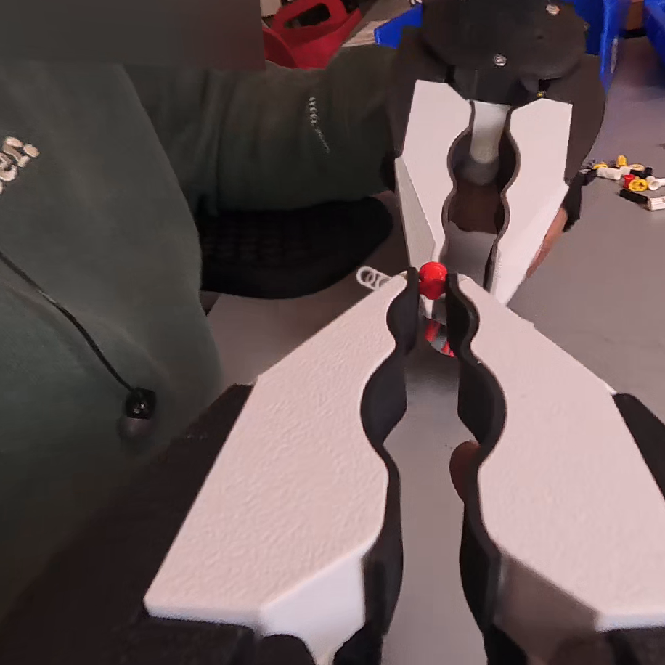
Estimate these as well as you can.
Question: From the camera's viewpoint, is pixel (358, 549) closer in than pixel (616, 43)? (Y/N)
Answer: Y

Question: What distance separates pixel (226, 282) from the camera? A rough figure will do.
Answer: ~16 inches

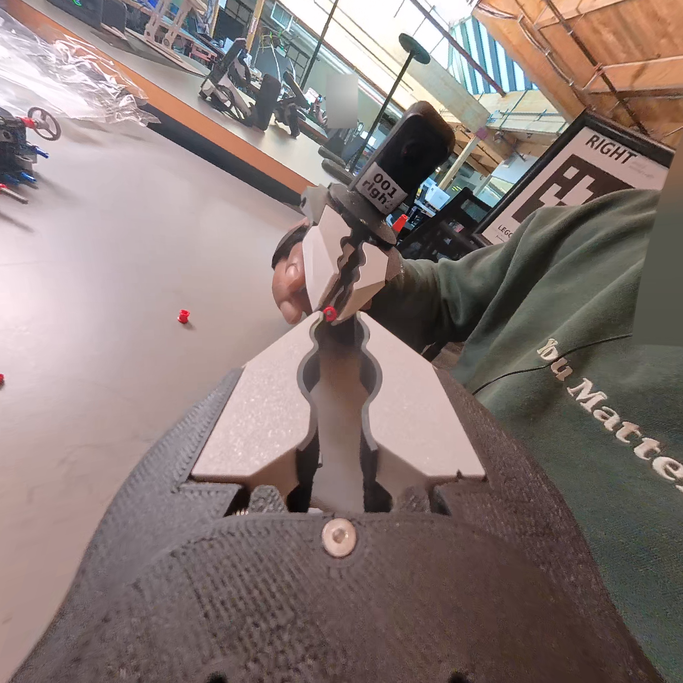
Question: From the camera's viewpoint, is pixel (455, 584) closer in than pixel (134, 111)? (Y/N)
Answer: Y

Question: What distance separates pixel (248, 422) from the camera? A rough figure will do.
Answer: ~3 inches

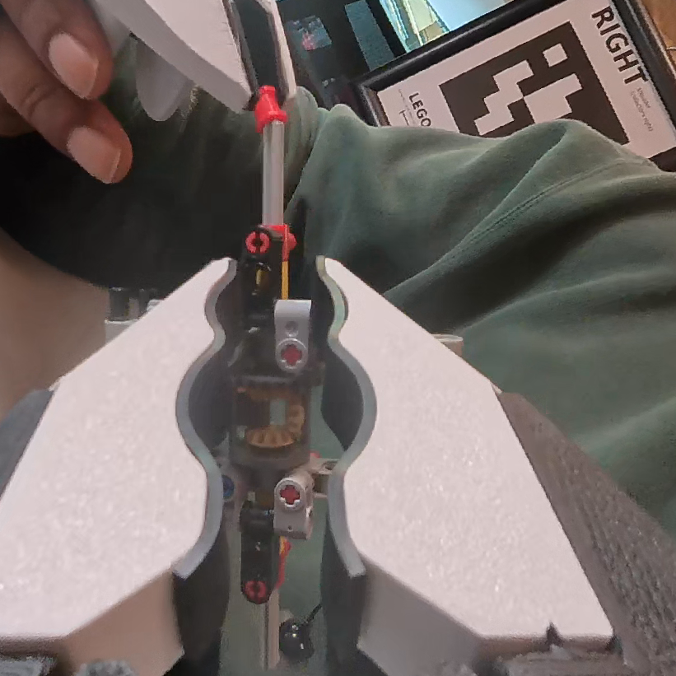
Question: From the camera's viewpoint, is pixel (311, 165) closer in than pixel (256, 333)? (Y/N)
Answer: N

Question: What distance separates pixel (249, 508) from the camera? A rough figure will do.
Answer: ~6 inches

